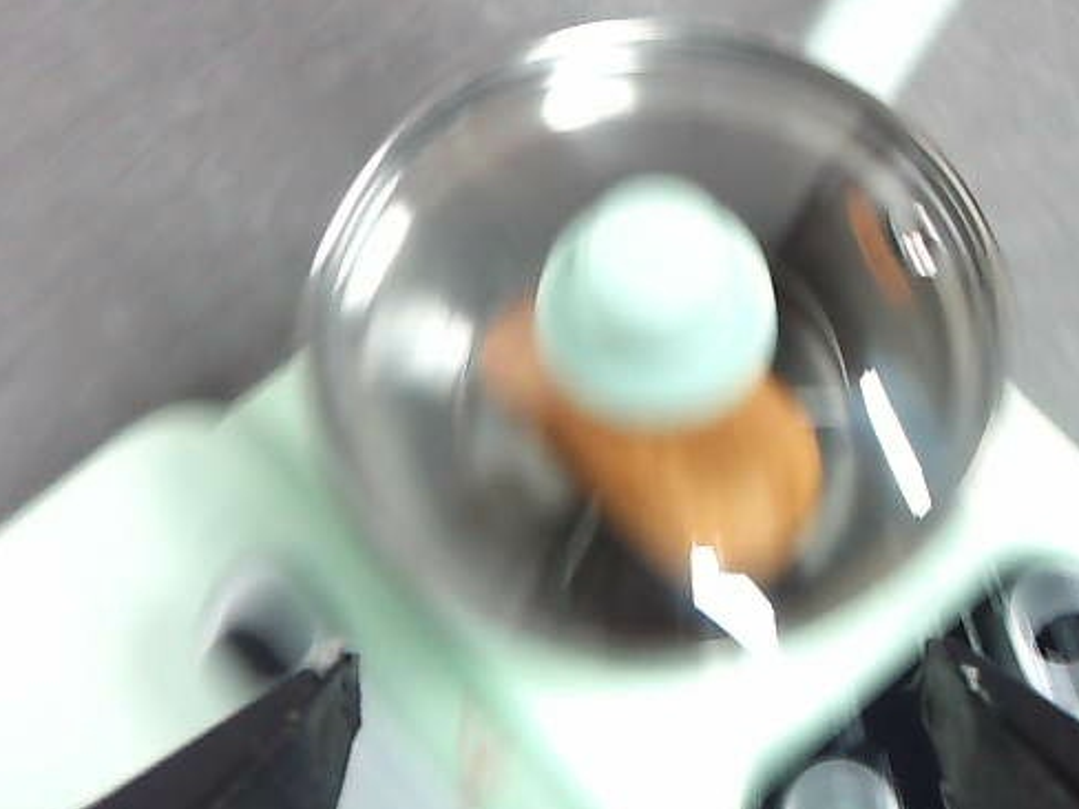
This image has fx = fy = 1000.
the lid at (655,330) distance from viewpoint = 191 mm
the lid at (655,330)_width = 152 mm
